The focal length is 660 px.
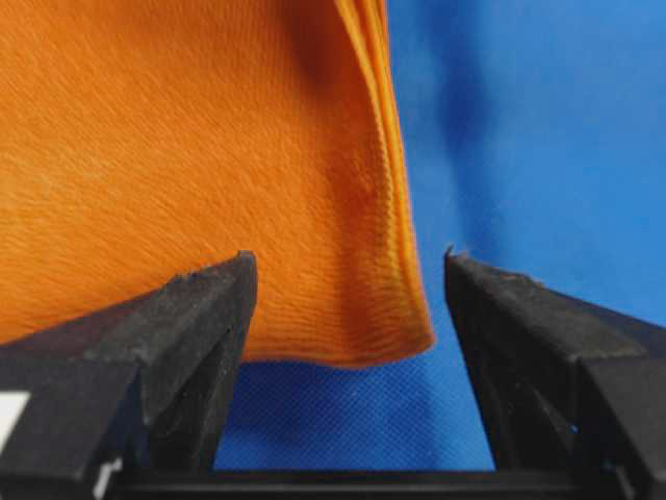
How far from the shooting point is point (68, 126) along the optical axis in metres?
0.213

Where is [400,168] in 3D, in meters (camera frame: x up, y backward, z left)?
(0.023, -0.192, -0.023)

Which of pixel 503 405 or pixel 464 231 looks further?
pixel 464 231

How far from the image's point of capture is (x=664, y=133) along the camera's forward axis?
22.7cm

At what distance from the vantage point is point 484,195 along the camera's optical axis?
8.57 inches

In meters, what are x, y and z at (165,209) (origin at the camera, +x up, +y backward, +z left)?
(0.011, -0.203, 0.047)

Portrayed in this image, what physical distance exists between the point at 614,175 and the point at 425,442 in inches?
4.33

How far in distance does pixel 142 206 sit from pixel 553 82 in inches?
5.76

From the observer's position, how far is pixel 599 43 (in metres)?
0.237

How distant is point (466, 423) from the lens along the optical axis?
192 millimetres

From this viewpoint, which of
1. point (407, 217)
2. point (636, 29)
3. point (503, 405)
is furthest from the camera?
point (636, 29)

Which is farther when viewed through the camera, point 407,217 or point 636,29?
point 636,29

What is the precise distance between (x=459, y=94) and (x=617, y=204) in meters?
0.064

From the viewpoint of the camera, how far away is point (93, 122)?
21.3cm

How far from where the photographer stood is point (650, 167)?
0.223 meters

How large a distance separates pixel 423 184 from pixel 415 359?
2.25 inches

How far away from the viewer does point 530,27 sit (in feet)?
0.780

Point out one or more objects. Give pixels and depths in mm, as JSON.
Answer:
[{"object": "towel", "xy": [208, 156], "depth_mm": 209}]
